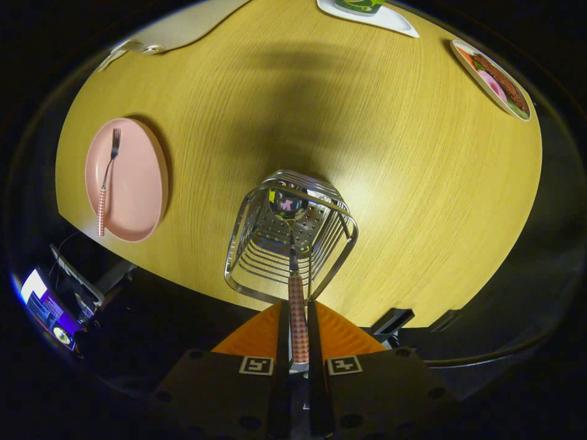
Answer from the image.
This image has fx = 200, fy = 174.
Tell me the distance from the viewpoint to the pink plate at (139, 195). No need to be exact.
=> The pink plate at (139, 195) sits about 0.23 m away.
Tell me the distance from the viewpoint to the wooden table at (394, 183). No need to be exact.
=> The wooden table at (394, 183) sits about 0.19 m away.
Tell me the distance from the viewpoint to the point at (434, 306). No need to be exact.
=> The point at (434, 306) sits about 0.27 m away.
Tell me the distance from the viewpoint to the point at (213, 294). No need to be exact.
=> The point at (213, 294) sits about 0.30 m away.
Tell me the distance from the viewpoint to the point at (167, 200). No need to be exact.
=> The point at (167, 200) sits about 0.23 m away.
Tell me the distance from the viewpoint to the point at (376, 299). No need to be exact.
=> The point at (376, 299) sits about 0.27 m away.
